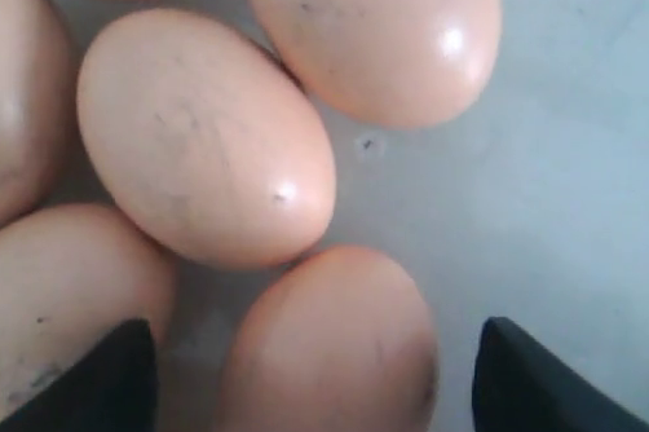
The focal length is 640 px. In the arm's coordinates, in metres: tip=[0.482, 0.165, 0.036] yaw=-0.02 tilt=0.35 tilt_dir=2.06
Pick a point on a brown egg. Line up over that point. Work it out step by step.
Brown egg: pixel (327, 389)
Where the gripper would land: (316, 364)
Gap right in the image ≈ 0.004 m
Gap up in the image ≈ 0.000 m
Image right, in the arm's axes = (cos(yaw), sin(yaw)) = (cos(-0.02), sin(-0.02)) = (1.000, -0.020)
Image up, in the arm's axes = (-sin(yaw), cos(yaw)) = (0.020, 1.000)
Move = gap right × image right + gap up × image up = 0.004 × (1.000, -0.020) + 0.000 × (0.020, 1.000) = (0.004, 0.000) m
Goal = tip + move = (0.482, 0.165) + (0.004, 0.000) = (0.486, 0.165) m
Length of the move = √(0.004² + 0.000²) = 0.004 m
Already lined up (within 0.02 m)? 0.004 < 0.02, so yes
